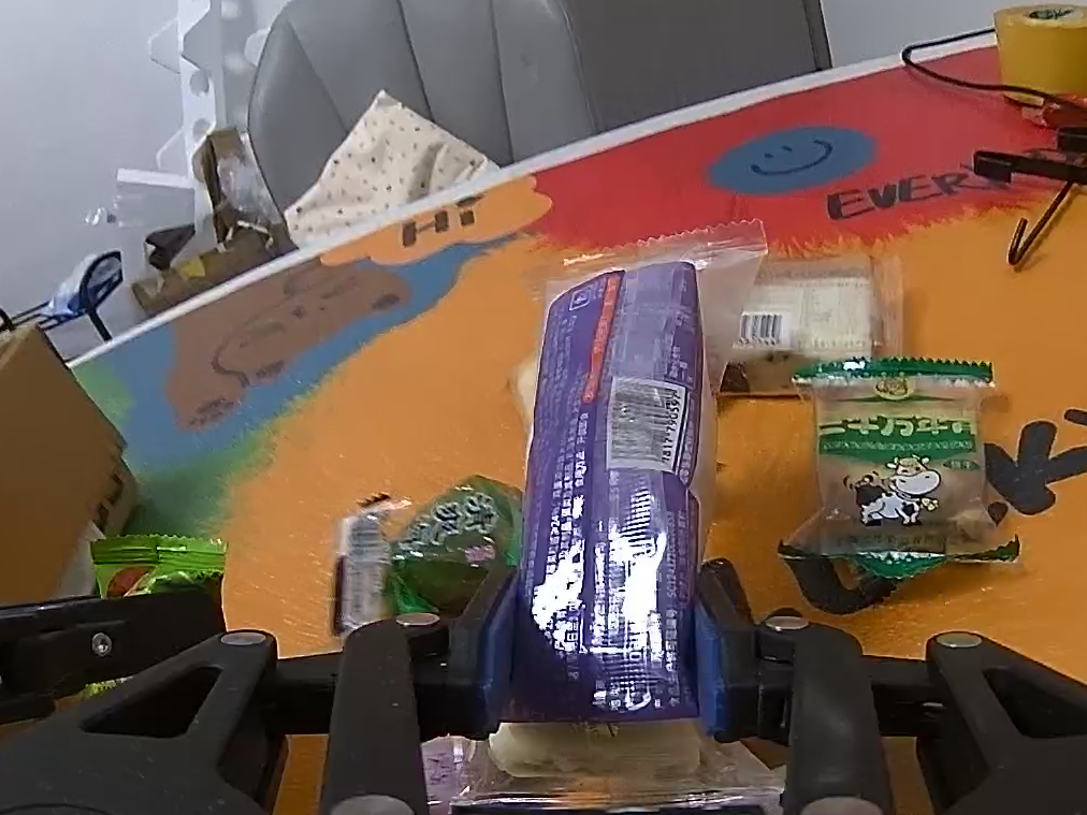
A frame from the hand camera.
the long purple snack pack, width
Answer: Around 30 mm
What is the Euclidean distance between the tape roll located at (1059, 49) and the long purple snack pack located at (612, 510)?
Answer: Around 424 mm
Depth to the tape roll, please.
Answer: Around 385 mm
